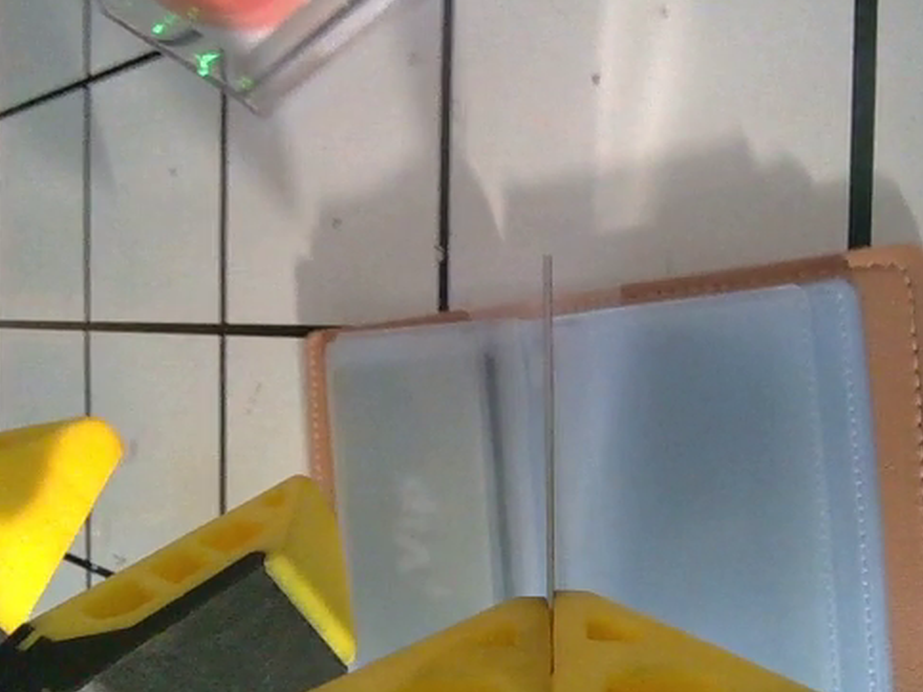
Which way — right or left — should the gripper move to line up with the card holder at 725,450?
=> Right.
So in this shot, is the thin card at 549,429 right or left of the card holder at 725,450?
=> Left.
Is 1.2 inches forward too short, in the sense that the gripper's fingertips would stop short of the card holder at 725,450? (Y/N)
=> Y.
